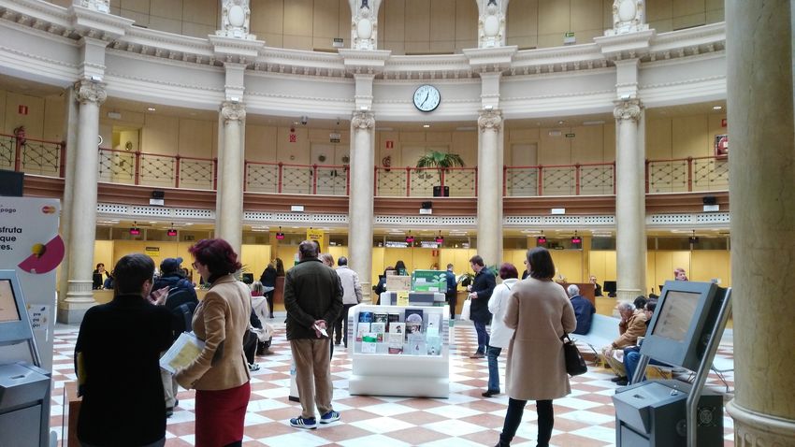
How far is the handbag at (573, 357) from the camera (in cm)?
503.0
